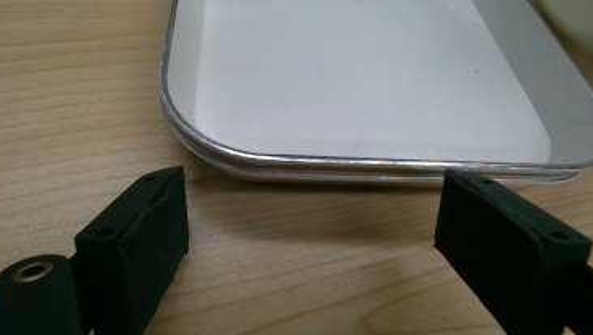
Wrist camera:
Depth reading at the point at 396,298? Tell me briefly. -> About 106mm from the camera.
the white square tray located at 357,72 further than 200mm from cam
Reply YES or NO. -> NO.
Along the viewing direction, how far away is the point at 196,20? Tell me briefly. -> About 139mm.
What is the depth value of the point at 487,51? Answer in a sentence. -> It's 169mm away.
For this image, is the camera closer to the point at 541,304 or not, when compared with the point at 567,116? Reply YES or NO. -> YES.
